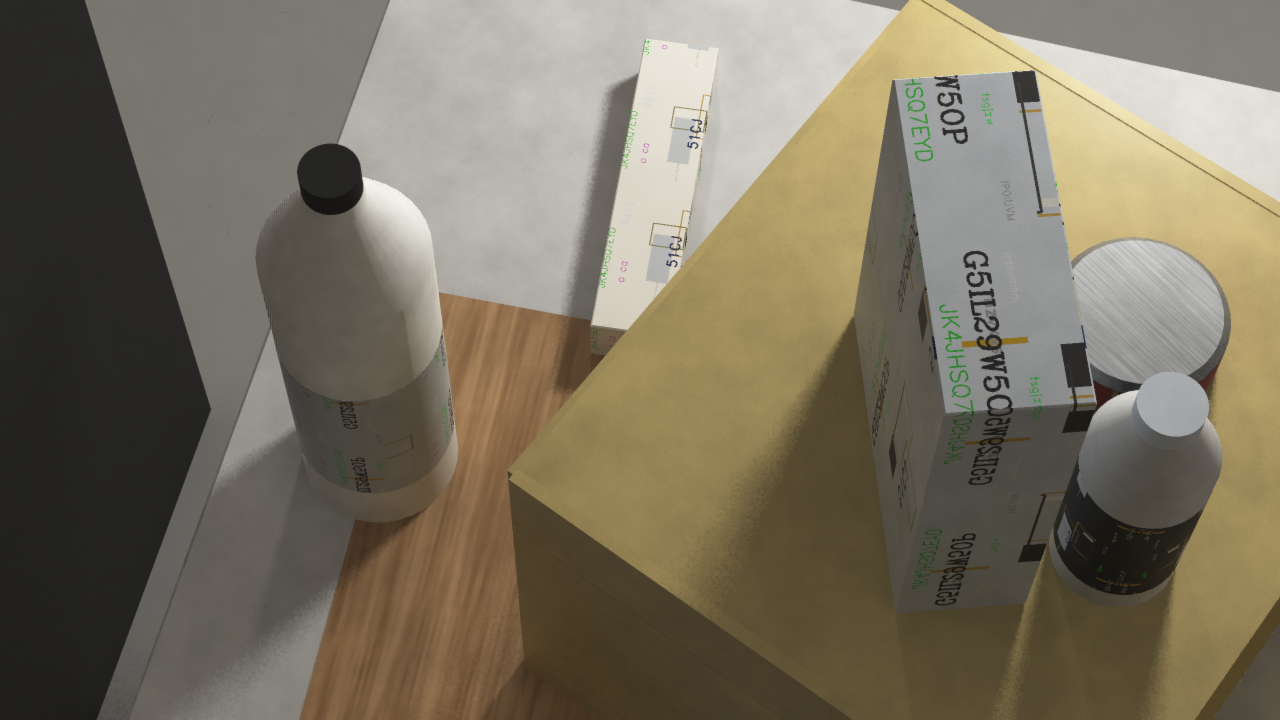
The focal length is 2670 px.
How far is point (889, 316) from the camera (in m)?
1.170
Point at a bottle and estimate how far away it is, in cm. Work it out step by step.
Location: (359, 339)
Endpoints: (275, 343), (441, 322)
Apparent size = √((441 - 275)² + (343 - 322)²) = 167 px
True size ≈ 8.5 cm
Depth = focal length · true size / apparent size = 2670 · 8.5 / 167 = 135.9 cm
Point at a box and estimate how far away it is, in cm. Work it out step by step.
Location: (654, 184)
Endpoints: (616, 193), (693, 208)
Apparent size = √((693 - 616)² + (208 - 193)²) = 78 px
True size ≈ 4.6 cm
Depth = focal length · true size / apparent size = 2670 · 4.6 / 78 = 157.5 cm
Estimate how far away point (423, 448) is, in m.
1.453
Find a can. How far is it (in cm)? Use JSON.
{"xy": [1148, 314], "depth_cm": 125.6}
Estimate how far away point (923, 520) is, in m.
1.129
